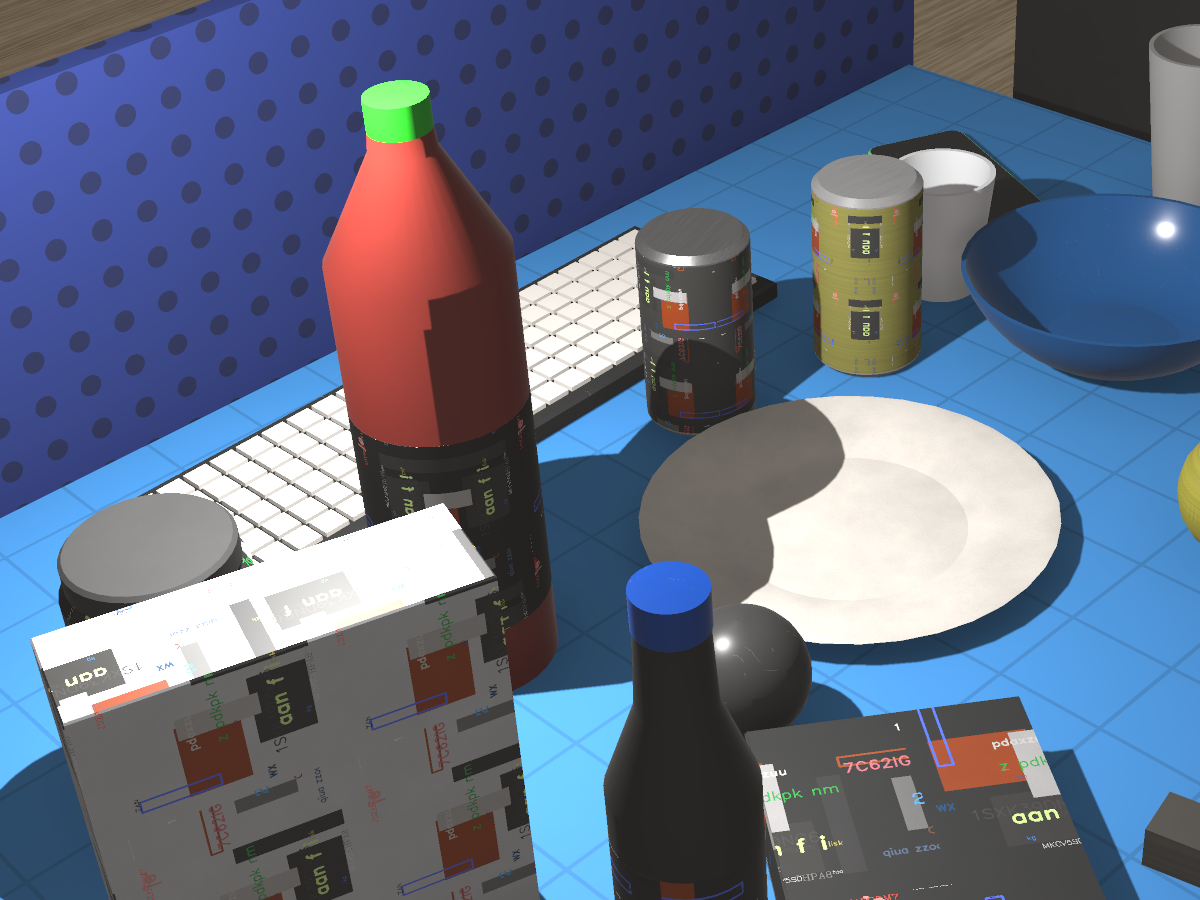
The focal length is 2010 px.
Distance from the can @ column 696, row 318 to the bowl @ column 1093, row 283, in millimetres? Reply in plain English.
About 300 mm, straight-line.
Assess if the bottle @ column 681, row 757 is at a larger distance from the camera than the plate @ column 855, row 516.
No
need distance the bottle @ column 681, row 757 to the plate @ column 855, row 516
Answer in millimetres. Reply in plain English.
It comes to 409 mm.
